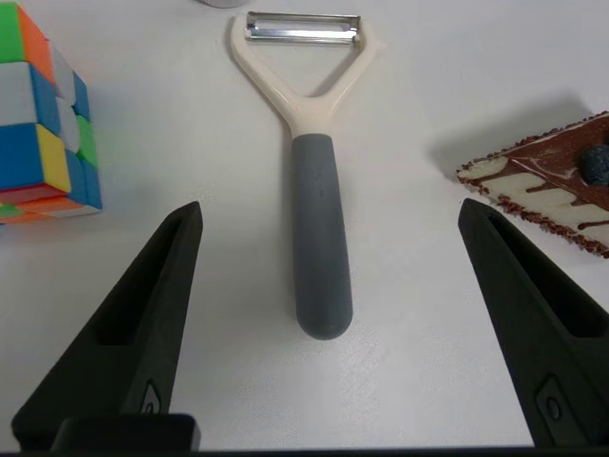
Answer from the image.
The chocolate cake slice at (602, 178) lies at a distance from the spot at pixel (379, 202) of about 9 cm.
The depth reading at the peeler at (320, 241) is 17 cm.
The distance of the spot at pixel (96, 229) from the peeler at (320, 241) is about 9 cm.
